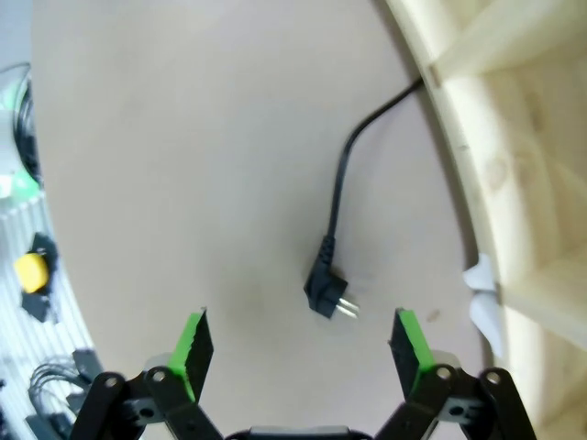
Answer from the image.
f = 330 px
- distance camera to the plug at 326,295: 27.7 cm
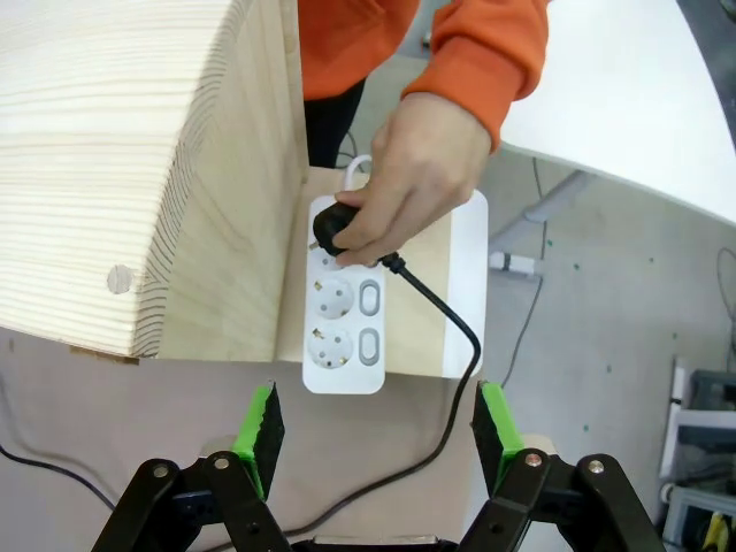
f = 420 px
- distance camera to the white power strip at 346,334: 34.6 cm
